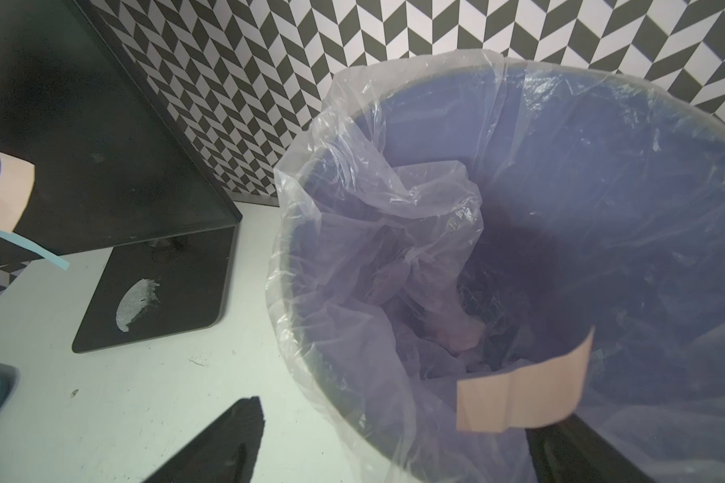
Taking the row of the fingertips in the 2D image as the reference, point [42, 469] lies below it.
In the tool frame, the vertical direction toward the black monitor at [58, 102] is up.
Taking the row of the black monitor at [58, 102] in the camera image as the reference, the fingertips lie below it.
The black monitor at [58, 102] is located 259 mm from the end effector's fingertips.
